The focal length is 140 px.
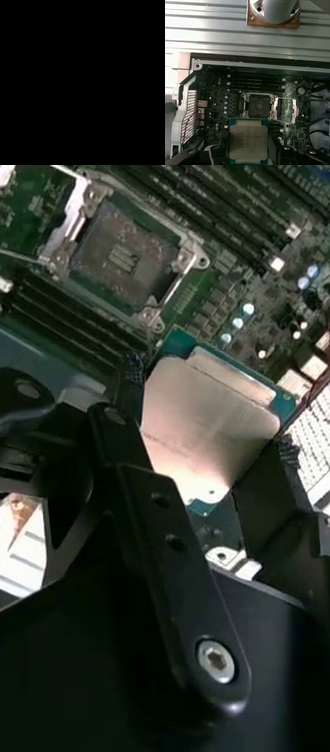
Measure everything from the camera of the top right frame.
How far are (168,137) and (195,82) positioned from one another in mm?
236

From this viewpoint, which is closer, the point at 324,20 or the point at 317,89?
the point at 317,89

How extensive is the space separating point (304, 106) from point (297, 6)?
0.917ft

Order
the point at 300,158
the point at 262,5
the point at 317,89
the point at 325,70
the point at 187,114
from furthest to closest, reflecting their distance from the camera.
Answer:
the point at 317,89, the point at 262,5, the point at 187,114, the point at 325,70, the point at 300,158

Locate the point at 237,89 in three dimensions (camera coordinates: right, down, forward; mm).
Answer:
(-27, 19, 377)

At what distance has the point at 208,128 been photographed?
1.198 ft

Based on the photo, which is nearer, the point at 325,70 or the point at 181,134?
the point at 181,134

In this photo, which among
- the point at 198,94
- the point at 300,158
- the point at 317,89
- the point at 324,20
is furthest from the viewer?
the point at 324,20

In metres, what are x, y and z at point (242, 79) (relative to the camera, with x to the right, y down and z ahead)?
(-0.014, -0.008, 0.379)

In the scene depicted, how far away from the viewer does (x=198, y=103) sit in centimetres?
34.1

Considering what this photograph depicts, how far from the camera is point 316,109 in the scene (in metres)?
0.403

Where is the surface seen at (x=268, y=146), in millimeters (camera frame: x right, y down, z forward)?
(23, 70, 150)

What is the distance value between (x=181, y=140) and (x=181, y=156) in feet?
0.497

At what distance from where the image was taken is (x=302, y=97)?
0.388 m

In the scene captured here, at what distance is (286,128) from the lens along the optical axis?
14.92 inches

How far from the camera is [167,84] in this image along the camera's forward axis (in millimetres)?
389

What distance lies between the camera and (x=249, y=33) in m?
0.414

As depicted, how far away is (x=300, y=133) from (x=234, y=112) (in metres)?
0.192

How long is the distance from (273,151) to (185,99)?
0.592 ft

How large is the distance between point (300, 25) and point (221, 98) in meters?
0.323

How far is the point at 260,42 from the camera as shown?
0.414 m

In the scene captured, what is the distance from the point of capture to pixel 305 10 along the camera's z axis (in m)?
0.428

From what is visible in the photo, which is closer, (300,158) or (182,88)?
(300,158)
